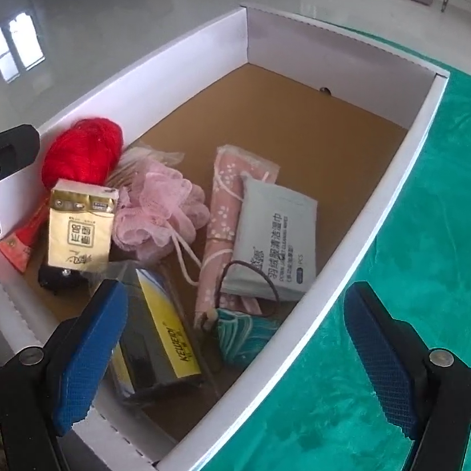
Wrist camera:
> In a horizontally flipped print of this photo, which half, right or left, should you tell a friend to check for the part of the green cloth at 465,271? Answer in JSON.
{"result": "left"}
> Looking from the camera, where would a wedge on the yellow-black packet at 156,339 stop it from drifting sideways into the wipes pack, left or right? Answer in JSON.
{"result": "right"}
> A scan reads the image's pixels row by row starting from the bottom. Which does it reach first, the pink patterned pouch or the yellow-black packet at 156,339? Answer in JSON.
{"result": "the yellow-black packet"}
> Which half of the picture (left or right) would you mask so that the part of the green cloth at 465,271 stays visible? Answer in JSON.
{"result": "left"}
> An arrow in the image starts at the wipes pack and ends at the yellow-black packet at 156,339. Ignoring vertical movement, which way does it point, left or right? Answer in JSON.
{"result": "left"}
